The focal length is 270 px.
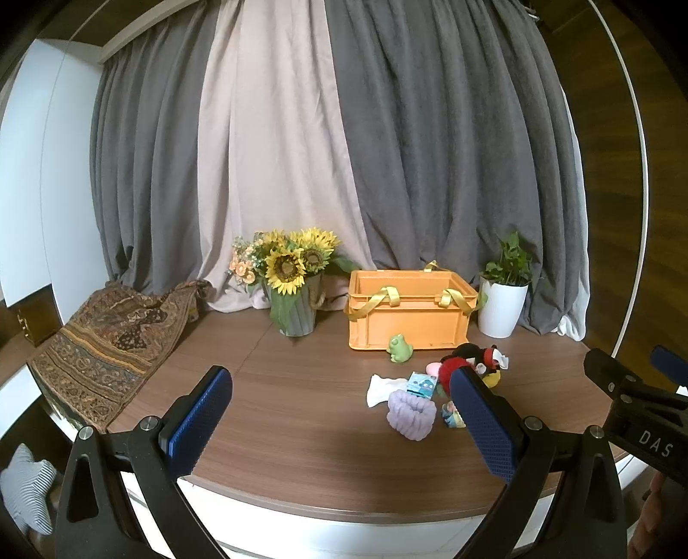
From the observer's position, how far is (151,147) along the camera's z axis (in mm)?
621

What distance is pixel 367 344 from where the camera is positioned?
595 millimetres

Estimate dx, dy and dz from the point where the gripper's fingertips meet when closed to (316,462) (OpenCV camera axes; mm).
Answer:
(-35, 213, 195)

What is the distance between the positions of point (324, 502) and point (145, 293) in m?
0.97

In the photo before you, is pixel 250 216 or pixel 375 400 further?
pixel 250 216

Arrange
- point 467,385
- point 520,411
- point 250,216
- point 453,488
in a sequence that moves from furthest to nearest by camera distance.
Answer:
point 250,216, point 520,411, point 453,488, point 467,385

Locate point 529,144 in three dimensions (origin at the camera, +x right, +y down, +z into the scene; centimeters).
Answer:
(50.1, -39.3, 48.4)

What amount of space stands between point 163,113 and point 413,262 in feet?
3.07

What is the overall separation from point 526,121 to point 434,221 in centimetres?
42.2

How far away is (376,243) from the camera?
0.79 meters

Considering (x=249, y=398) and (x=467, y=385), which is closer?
(x=467, y=385)

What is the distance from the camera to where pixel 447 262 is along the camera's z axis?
27.56 inches

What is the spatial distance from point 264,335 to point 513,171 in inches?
31.67

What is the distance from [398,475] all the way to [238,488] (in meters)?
0.23

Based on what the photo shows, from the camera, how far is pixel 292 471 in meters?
0.31

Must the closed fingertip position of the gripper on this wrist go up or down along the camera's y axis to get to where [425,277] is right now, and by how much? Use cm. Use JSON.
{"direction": "up", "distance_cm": 7.5}

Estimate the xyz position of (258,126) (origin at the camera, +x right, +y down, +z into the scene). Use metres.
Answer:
(-0.228, -0.458, 0.600)

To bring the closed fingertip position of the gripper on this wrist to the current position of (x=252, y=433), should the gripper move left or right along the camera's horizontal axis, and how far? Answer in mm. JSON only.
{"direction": "left", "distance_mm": 145}

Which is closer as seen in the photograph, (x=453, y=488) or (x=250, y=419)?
(x=453, y=488)

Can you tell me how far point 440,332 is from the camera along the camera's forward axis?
57.5 cm

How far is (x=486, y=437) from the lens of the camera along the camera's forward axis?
0.07 meters

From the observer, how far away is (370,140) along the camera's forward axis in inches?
24.38

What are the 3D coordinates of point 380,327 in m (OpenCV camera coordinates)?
(0.088, 0.080, 0.581)

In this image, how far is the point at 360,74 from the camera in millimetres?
544

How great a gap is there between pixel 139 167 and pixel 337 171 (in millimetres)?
693

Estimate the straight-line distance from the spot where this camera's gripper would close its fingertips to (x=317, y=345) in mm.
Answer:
514

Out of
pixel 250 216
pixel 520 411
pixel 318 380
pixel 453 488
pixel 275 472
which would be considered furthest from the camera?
pixel 250 216
